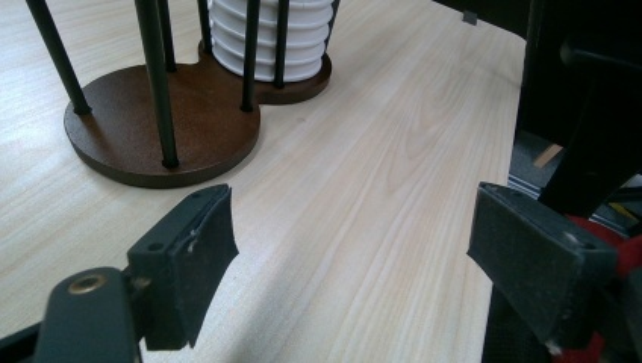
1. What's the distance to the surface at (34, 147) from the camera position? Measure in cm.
17.4 centimetres
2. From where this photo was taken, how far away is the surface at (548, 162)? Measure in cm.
145.9 centimetres
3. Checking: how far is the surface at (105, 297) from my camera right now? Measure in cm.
5.5 centimetres
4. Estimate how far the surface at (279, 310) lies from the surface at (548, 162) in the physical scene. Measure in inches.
66.1 inches
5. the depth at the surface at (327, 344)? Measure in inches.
5.6 inches
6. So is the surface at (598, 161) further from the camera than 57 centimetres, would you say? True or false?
False
